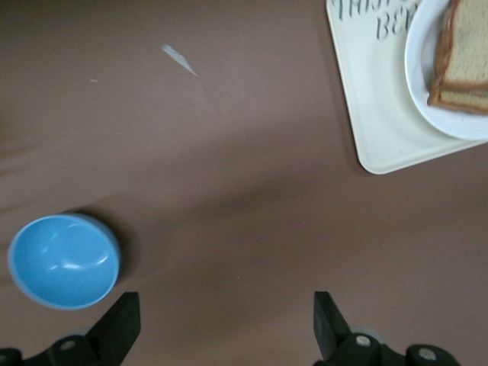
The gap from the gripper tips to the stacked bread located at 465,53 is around 401 millimetres.
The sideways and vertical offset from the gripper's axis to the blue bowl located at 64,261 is 249 millimetres left and 66 millimetres down.
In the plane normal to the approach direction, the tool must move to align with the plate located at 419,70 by 251 millimetres right and 201 millimetres up.
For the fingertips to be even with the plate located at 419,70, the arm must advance 262 millimetres.
